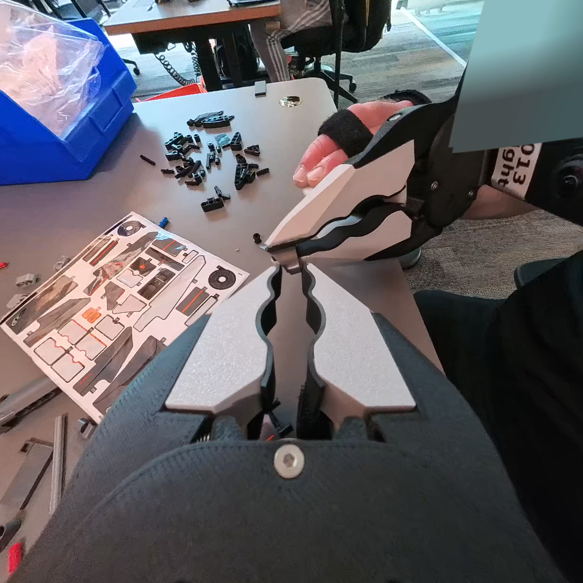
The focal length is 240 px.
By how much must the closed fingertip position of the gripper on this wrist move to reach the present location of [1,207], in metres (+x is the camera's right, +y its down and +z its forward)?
(-0.360, -0.089, 0.152)

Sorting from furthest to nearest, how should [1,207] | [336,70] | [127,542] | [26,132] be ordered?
1. [336,70]
2. [1,207]
3. [26,132]
4. [127,542]

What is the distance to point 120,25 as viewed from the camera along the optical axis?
1035 millimetres

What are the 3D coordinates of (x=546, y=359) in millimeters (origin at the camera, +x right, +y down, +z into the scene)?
(219, 58, 210)

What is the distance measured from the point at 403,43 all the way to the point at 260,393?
3.536 metres

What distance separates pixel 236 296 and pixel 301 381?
0.097 metres

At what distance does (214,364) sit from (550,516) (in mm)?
312

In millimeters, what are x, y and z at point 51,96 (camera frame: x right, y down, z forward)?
(-294, -240, 300)

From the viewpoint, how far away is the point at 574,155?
116mm

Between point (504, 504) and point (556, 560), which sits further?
point (556, 560)

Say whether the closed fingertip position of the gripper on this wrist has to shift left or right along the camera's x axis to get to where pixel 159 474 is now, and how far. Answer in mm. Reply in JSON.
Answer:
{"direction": "left", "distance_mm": 26}

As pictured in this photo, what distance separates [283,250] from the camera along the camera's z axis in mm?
148

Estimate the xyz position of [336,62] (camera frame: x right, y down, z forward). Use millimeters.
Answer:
(244, -1240, 1325)

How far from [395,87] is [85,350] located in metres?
2.631

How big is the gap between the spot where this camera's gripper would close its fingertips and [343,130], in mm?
91

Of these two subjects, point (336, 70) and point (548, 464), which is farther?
point (336, 70)

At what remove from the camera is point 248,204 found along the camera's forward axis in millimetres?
271

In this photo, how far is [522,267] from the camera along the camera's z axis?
1.204 feet

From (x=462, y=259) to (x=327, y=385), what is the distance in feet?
4.265

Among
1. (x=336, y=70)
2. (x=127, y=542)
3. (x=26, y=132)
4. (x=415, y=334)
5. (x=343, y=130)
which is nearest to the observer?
(x=127, y=542)

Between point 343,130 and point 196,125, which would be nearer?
point 343,130

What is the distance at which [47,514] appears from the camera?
14.5 cm

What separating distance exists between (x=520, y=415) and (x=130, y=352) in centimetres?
34.8

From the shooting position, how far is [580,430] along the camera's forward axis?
177mm

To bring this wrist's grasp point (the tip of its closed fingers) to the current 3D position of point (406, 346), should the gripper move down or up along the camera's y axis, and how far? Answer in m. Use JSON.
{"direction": "down", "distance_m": 0.034}

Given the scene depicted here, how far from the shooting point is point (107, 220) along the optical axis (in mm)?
276

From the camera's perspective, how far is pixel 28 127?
255mm
